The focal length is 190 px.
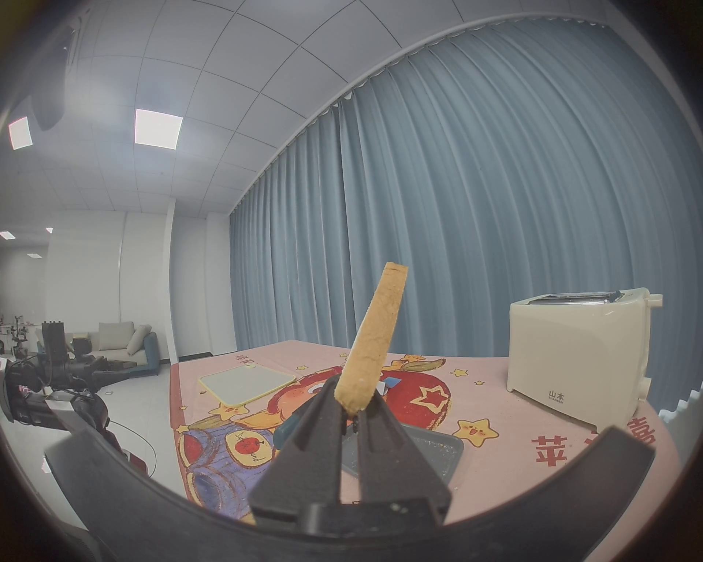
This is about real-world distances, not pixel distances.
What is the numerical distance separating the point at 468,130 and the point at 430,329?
3.820 feet

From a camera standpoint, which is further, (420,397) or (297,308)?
(297,308)

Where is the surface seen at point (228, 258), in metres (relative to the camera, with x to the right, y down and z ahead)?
(-2.363, -0.432, 3.243)

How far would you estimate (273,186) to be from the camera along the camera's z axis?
2.11 metres

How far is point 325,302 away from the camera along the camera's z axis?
151.5 centimetres

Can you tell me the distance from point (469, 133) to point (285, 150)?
6.620 ft

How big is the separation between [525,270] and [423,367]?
70.6cm

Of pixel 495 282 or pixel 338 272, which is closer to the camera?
pixel 495 282

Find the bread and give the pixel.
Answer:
(376, 334)

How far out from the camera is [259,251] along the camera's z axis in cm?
232.0

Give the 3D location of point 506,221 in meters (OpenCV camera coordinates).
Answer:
(0.743, -0.287, 0.737)

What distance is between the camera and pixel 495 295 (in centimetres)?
77.4

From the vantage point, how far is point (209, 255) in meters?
3.05

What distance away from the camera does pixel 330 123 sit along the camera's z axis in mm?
1459

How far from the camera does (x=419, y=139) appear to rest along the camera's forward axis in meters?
0.97

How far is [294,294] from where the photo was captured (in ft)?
5.89

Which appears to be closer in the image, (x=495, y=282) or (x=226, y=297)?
(x=495, y=282)

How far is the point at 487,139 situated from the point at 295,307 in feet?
6.41
